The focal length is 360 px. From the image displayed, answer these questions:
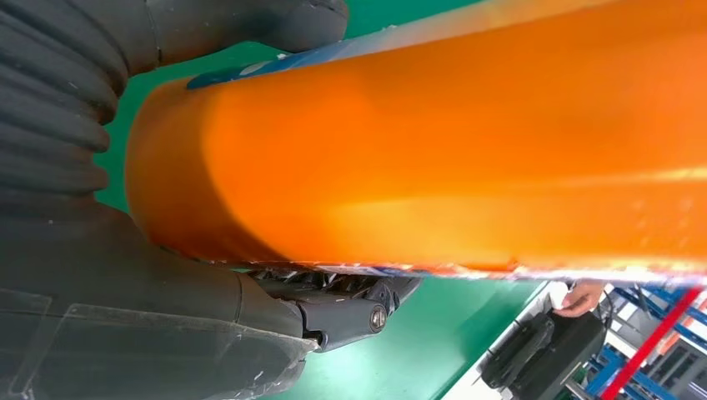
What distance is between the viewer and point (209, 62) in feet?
0.660

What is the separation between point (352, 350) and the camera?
43.8cm

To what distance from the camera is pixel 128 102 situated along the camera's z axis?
0.620 feet

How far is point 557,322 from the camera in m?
0.805

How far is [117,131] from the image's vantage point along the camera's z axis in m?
0.193
